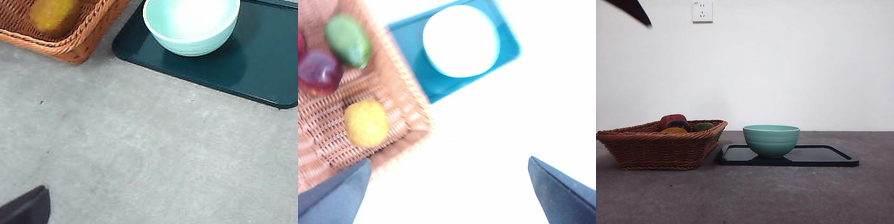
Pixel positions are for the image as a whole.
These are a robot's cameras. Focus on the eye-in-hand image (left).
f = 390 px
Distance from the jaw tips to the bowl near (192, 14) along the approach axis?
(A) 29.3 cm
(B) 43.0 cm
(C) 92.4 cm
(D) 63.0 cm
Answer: (B)
